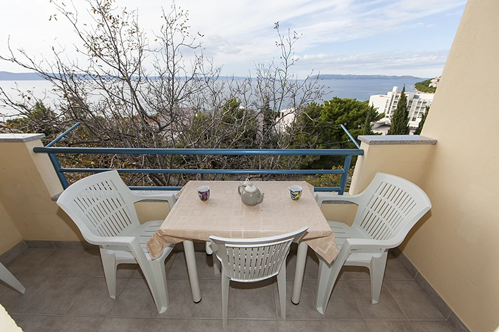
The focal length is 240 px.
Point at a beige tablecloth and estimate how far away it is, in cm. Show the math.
Location: (244, 216)
Opposite edges: (166, 216), (325, 219)
Size in the image = √((325 − 166)² + (219 − 216)²) = 159 px
Physical size ≈ 75.7 cm
Distance = focal length × physical size / size in the image = 240 × 75.7 / 159 = 114.3 cm
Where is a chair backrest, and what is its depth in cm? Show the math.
Location: (253, 255)
Opposite edges: (220, 260), (306, 231)
Size in the image = √((306 − 220)² + (260 − 231)²) = 91 px
Physical size ≈ 37.0 cm
Distance = focal length × physical size / size in the image = 240 × 37.0 / 91 = 97.6 cm
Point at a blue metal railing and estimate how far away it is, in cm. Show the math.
Location: (138, 150)
Opposite edges: (33, 150), (363, 153)
Size in the image = √((363 − 33)² + (153 − 150)²) = 330 px
Physical size ≈ 198.8 cm
Distance = focal length × physical size / size in the image = 240 × 198.8 / 330 = 144.6 cm
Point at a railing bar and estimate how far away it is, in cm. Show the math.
Location: (207, 151)
Opposite edges: (33, 149), (363, 151)
Size in the image = √((363 − 33)² + (151 − 149)²) = 330 px
Physical size ≈ 194.5 cm
Distance = focal length × physical size / size in the image = 240 × 194.5 / 330 = 141.5 cm
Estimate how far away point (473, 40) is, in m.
1.16
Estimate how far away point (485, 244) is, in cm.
108.8
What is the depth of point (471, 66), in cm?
116.1
